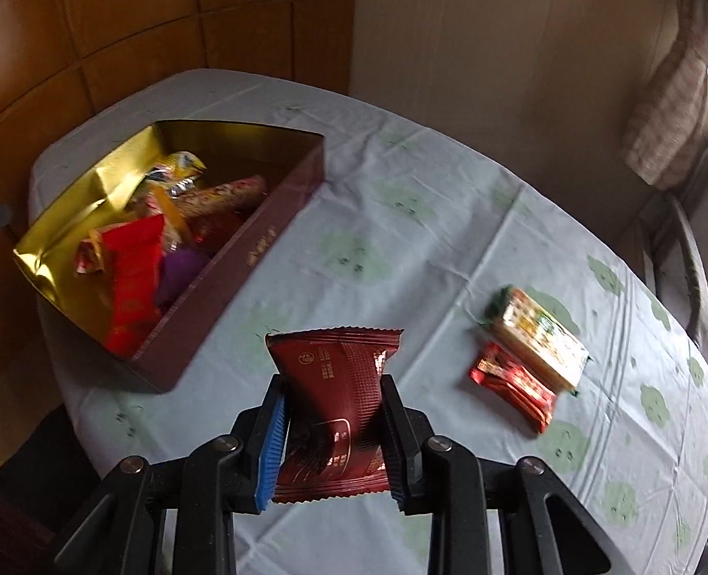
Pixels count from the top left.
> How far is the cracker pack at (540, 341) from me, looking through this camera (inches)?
8
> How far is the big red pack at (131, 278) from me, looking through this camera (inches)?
8
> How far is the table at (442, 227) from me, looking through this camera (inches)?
12
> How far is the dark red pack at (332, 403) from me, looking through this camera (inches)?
4
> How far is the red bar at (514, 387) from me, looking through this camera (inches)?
8
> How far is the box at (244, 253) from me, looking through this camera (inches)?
9
